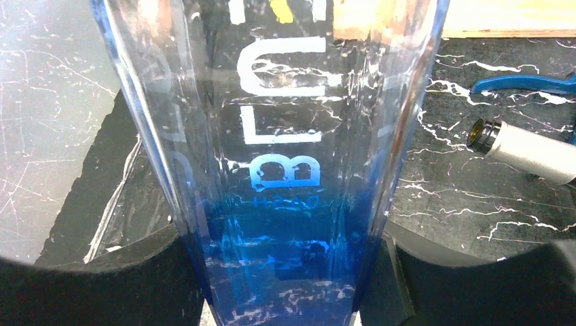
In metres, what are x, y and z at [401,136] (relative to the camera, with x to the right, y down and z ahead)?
(0.026, -0.007, 0.068)

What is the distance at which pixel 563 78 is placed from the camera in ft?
1.089

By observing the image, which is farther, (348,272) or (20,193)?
(20,193)

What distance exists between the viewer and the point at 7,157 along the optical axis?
33.2 centimetres

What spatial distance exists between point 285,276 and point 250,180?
0.038 meters

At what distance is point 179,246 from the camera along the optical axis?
86 mm

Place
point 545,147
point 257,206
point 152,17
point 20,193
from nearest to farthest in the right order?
1. point 152,17
2. point 257,206
3. point 545,147
4. point 20,193

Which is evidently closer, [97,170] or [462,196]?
[462,196]

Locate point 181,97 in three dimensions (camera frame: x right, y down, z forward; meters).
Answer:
(-0.022, -0.014, 0.061)

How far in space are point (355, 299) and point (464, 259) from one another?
0.044 meters

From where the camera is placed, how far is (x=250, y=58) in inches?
2.24

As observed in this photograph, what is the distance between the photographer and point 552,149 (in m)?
0.207

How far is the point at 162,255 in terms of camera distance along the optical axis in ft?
0.251

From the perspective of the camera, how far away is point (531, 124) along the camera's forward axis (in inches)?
12.33

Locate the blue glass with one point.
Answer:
(278, 169)

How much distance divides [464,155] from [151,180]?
0.331 meters

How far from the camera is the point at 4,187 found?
31.8 cm

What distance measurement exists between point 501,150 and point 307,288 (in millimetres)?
199
